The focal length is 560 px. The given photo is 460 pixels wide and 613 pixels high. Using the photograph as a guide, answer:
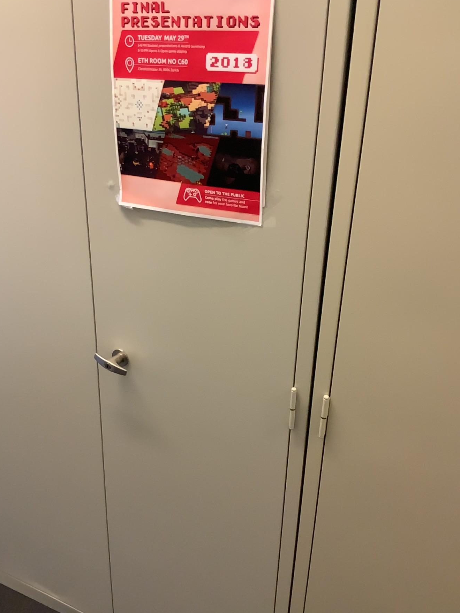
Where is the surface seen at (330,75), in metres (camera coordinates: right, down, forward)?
(0.15, -0.35, 0.83)

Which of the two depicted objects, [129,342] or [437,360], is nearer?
[437,360]

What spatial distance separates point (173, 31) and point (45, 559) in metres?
1.48

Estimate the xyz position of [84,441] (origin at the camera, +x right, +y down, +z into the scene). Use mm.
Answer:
(-361, 335, 1387)

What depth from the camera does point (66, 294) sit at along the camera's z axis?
4.08ft

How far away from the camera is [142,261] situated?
1115mm

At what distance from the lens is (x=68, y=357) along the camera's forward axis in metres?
1.31

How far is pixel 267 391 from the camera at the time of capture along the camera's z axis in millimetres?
1090

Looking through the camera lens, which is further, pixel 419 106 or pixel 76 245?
pixel 76 245

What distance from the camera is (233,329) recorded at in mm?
1074

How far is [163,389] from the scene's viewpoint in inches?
47.6

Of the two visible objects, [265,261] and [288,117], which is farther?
[265,261]

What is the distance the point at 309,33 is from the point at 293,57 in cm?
4

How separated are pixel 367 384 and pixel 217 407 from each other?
0.33 meters

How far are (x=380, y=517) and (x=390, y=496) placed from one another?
6 cm

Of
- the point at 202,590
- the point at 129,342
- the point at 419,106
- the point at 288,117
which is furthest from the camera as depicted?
the point at 202,590

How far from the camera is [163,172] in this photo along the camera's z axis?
1.01m

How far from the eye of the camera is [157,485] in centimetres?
132

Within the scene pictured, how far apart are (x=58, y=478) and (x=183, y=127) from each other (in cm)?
100

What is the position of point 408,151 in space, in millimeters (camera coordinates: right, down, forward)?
(265, -230, 825)

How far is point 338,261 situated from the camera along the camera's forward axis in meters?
0.93

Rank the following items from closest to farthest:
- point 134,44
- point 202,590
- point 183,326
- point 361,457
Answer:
point 134,44, point 361,457, point 183,326, point 202,590

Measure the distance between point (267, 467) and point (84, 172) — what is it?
70cm
